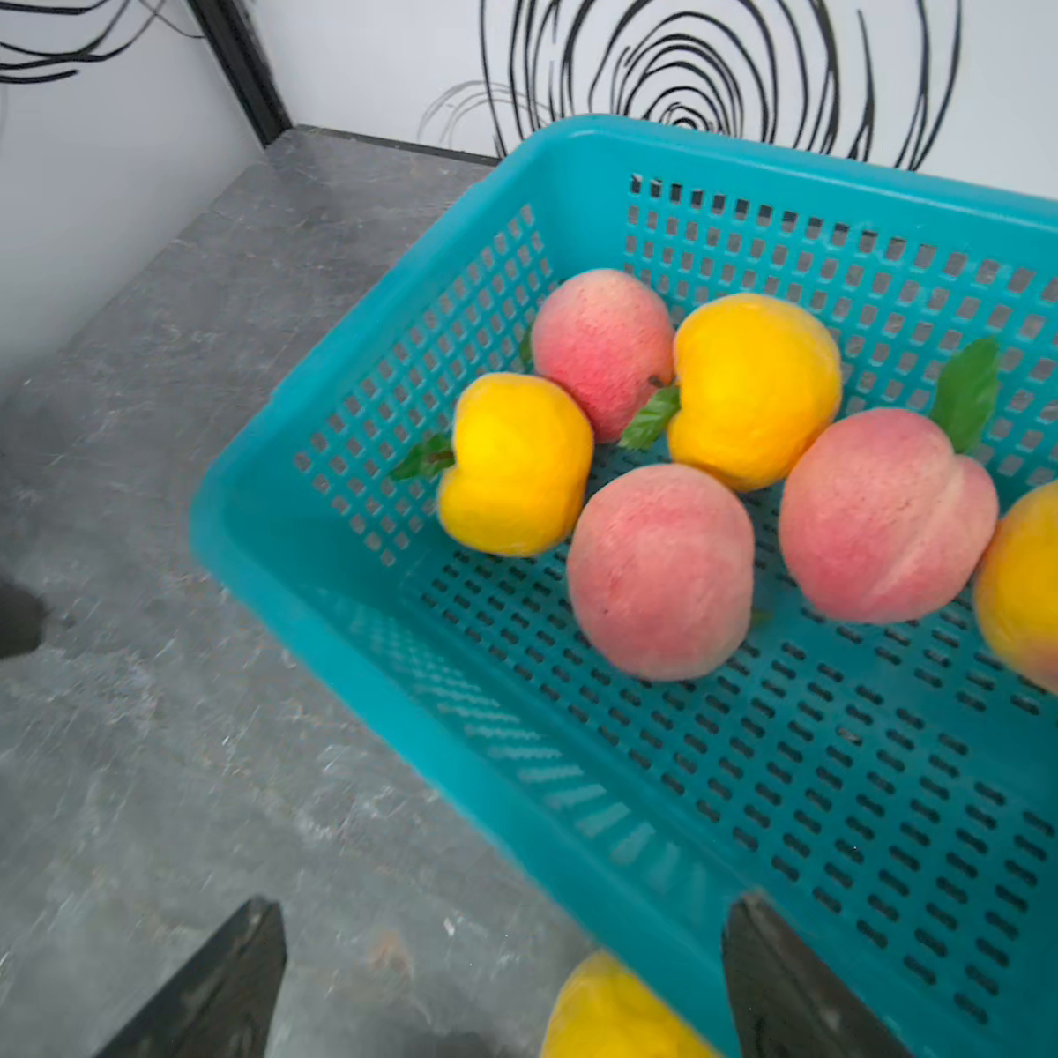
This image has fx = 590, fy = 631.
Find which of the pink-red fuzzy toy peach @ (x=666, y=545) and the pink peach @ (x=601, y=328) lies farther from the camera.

the pink peach

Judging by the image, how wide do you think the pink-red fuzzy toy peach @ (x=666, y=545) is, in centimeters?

6.8 centimeters

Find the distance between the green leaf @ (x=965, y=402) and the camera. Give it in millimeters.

205 millimeters

